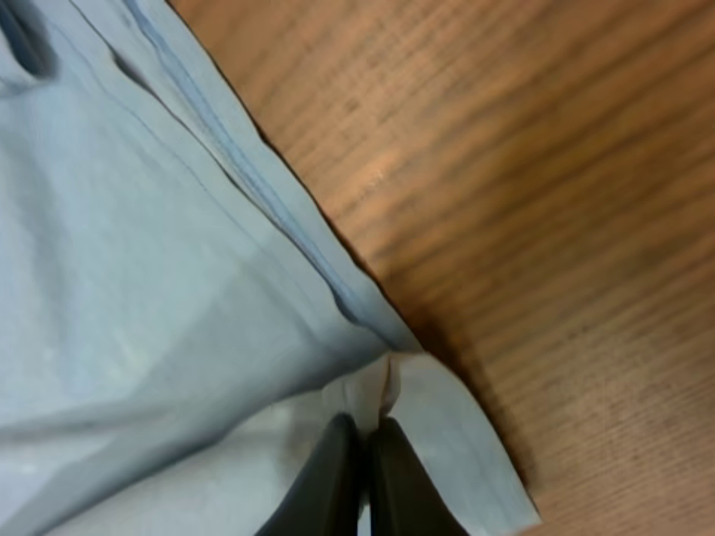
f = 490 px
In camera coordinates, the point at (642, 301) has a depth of 6 in.
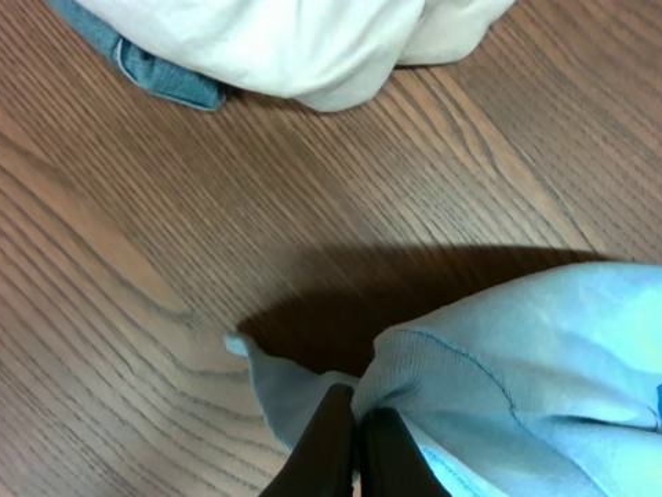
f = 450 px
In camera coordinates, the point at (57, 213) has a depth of 8 in.
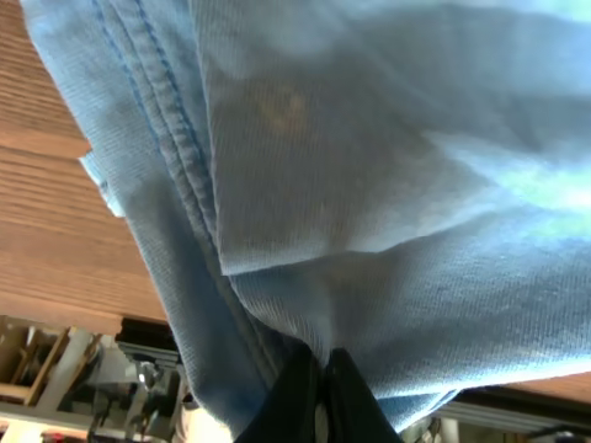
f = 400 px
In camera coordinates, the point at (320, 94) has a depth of 4 in.
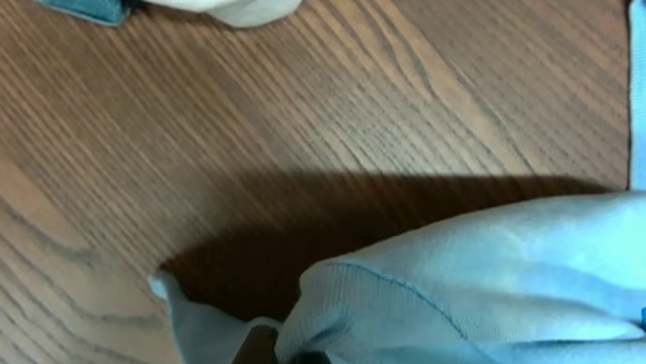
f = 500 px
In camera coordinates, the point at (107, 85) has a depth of 8 in.
